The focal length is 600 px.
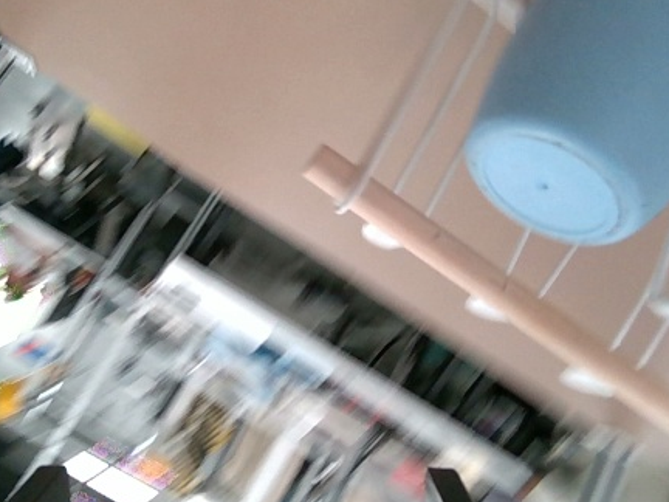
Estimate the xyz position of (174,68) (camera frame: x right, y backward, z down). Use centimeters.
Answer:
(-16.3, -60.4, -18.4)

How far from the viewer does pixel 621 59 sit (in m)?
0.15

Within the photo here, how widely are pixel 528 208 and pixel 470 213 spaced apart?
1.270ft

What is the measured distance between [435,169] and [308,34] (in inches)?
6.34

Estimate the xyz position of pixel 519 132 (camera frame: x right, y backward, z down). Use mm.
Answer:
(47, -158, -30)

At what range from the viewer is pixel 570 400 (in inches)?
35.97

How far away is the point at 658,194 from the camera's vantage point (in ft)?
0.52

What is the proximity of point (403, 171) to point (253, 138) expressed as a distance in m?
0.21

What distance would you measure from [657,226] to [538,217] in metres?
0.31

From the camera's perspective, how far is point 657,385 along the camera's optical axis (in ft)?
0.81

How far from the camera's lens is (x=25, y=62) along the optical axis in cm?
80.3

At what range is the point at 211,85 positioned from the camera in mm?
600

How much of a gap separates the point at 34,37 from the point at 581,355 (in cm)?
72.7

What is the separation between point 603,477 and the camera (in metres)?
1.02

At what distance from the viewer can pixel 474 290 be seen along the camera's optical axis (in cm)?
22.5

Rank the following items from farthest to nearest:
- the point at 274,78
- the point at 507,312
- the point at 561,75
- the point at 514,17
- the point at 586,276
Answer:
the point at 586,276 → the point at 274,78 → the point at 514,17 → the point at 507,312 → the point at 561,75

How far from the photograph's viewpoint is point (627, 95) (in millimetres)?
147

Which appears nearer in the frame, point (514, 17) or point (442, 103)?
point (514, 17)

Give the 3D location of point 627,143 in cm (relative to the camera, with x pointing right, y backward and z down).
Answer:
(6.9, -14.9, -2.5)

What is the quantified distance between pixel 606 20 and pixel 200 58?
18.40 inches

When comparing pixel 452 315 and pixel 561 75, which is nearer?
pixel 561 75

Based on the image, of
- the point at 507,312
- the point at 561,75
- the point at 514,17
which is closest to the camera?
the point at 561,75

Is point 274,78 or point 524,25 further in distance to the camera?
point 274,78
